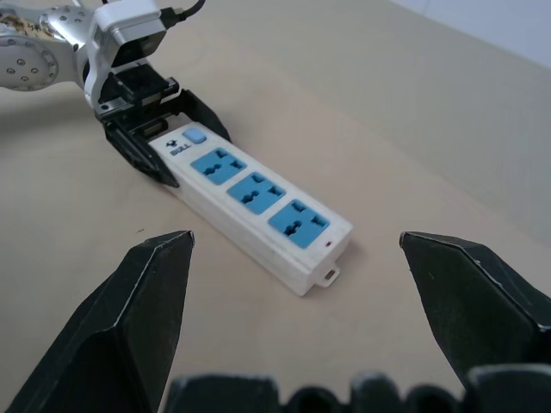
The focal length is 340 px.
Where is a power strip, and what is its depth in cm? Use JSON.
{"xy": [295, 237], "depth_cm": 24.0}
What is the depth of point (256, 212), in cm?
25.1
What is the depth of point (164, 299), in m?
0.077
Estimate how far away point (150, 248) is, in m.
0.078
